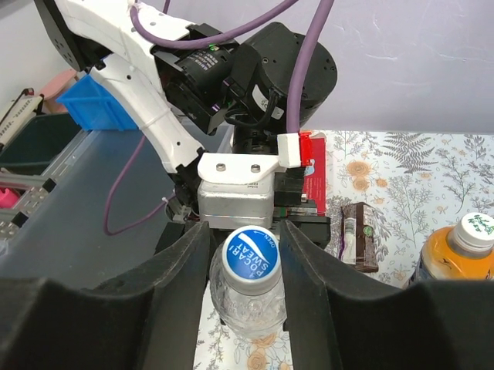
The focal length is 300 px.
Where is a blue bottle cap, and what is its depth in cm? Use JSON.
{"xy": [251, 248], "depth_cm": 14.4}
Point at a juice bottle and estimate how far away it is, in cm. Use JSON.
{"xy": [457, 252], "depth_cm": 27.8}
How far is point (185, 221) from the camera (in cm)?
61.3
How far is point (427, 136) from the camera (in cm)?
63.6
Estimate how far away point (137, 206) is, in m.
0.674
